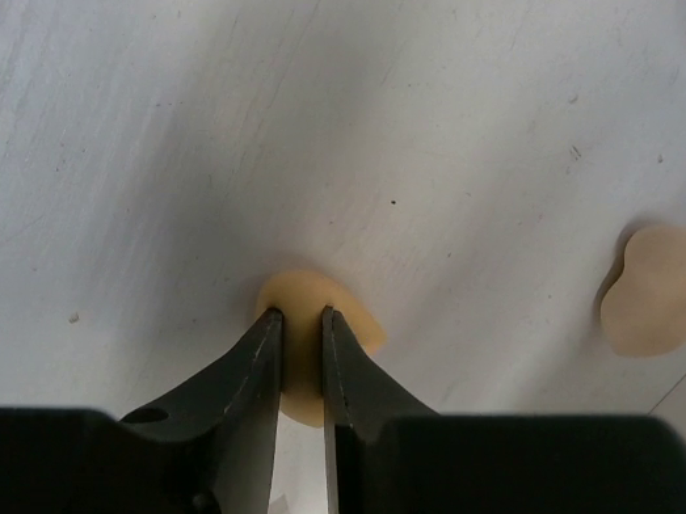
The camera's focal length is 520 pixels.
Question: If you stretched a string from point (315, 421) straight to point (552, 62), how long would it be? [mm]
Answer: approximately 137 mm

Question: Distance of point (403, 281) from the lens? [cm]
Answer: approximately 17.8 cm

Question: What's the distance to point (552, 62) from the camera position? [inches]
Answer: approximately 6.7 in

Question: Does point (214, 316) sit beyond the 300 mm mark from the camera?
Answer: no

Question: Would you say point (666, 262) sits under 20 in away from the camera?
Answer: yes

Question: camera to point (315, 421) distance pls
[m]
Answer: approximately 0.148 m

